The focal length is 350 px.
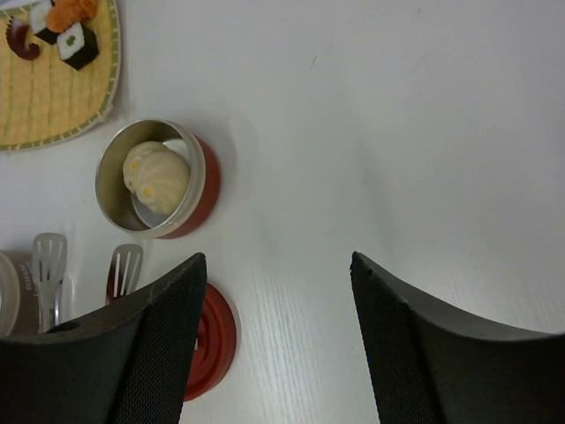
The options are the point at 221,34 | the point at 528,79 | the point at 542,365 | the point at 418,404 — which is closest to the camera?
the point at 542,365

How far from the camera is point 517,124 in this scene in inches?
11.03

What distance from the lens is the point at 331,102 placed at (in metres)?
0.33

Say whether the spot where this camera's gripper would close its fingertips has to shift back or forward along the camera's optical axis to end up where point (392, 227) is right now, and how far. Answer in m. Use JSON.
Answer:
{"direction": "forward", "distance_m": 0.150}

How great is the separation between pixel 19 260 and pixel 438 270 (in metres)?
0.44

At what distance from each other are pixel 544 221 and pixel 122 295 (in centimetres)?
40.0

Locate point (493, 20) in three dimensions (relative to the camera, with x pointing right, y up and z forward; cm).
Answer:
(18.5, 16.7, 29.7)

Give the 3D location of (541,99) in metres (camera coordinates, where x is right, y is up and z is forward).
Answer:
(0.212, 0.092, 0.277)

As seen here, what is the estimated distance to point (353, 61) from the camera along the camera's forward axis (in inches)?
13.02

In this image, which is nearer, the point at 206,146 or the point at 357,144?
the point at 357,144

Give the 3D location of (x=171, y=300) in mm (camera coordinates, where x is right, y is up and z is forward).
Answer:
(-33, -26, 103)

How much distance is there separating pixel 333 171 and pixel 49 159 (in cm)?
36.2

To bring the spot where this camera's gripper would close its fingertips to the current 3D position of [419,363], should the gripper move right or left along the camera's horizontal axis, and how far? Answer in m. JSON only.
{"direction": "right", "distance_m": 0.033}

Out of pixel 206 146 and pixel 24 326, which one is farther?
pixel 24 326

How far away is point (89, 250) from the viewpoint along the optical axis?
1.296 ft

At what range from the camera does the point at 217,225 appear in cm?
35.0

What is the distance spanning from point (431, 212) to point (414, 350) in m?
0.23

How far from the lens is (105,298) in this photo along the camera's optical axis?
37.6 centimetres

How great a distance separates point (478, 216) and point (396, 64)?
156 mm

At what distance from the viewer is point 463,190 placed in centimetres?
28.6

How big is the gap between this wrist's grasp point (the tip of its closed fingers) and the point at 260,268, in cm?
18.4

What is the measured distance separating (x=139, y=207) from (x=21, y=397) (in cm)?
33.4

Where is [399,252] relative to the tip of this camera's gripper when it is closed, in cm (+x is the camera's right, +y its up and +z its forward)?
(10.3, -1.3, 14.5)

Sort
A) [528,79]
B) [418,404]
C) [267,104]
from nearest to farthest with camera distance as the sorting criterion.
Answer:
[418,404], [528,79], [267,104]

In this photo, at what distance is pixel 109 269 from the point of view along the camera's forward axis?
0.38 meters

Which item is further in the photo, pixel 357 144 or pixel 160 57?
pixel 160 57

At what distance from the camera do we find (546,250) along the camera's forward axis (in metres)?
0.26
